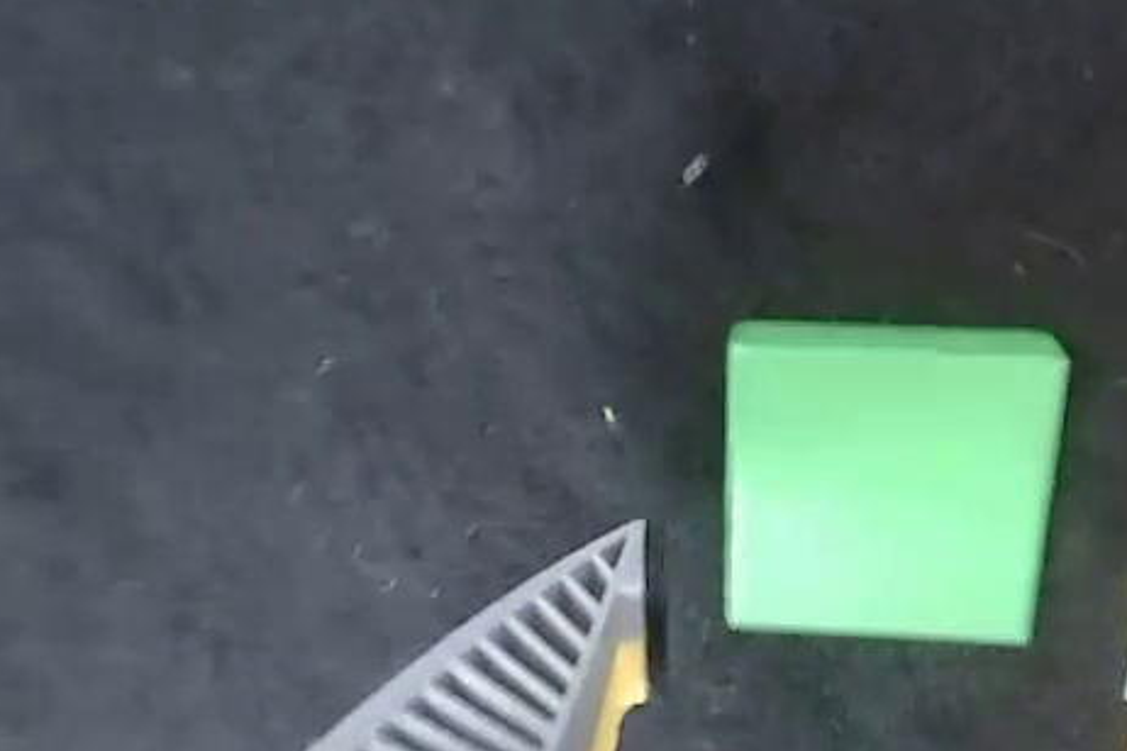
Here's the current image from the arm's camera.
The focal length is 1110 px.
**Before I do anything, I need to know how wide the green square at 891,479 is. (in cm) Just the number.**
3.6

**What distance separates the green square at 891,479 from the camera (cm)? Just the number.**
12.1

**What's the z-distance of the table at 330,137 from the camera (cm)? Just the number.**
12.4

